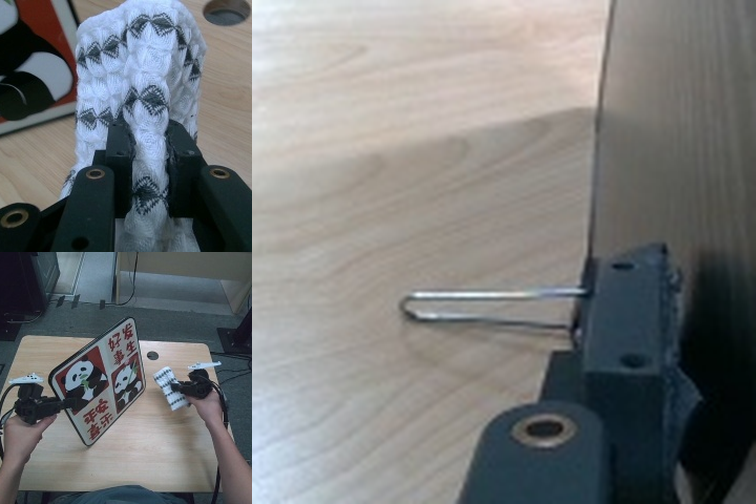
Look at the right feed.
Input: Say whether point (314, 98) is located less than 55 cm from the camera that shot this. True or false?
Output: true
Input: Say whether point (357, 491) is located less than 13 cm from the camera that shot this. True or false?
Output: false
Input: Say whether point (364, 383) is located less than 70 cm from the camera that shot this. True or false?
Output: true
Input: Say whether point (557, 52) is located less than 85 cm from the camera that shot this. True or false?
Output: true
